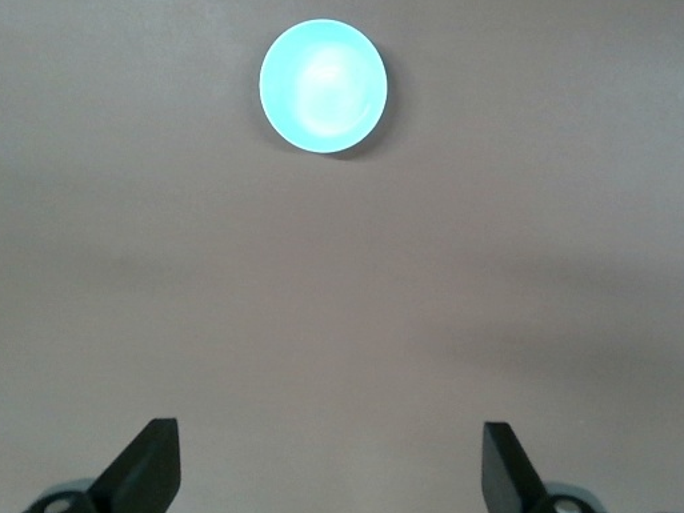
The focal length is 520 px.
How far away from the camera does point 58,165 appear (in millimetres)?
573

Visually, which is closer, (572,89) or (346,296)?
(572,89)

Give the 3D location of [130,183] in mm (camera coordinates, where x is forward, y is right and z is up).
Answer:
(568, -229, 80)

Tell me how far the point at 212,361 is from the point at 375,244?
0.236m

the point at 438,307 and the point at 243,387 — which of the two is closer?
the point at 438,307

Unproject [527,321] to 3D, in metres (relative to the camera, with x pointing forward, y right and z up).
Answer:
(0.552, 0.202, -0.071)

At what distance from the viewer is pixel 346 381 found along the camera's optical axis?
23.42 inches

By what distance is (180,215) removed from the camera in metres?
0.570

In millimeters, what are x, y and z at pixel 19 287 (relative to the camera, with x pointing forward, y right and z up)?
(615, -373, -35)

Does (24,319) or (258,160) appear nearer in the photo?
(258,160)

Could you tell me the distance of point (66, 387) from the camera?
64.1 cm

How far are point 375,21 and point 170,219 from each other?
299mm

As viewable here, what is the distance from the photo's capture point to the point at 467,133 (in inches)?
20.16

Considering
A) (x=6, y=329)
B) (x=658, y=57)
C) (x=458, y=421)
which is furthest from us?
(x=6, y=329)

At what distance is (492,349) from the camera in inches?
22.21

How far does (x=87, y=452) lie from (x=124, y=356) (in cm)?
14.6

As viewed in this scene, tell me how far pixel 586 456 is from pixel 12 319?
689 millimetres

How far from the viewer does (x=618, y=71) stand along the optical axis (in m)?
0.480

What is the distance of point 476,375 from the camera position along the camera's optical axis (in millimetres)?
574

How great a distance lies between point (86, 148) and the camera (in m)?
0.565

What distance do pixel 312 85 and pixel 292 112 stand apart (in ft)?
0.109

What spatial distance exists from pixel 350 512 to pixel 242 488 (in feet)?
0.448

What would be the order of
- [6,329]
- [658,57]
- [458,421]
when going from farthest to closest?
[6,329] → [458,421] → [658,57]
